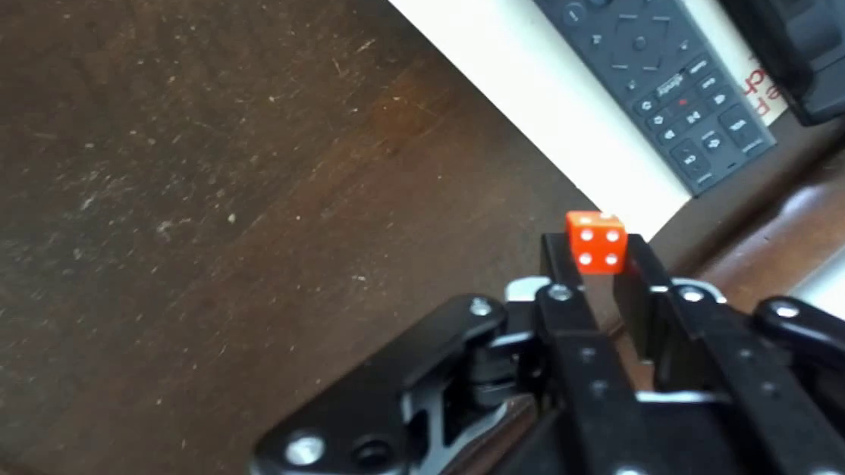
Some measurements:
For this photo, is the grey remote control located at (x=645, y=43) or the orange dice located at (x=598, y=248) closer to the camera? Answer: Between the orange dice located at (x=598, y=248) and the grey remote control located at (x=645, y=43), the nearer to the camera turns out to be the orange dice.
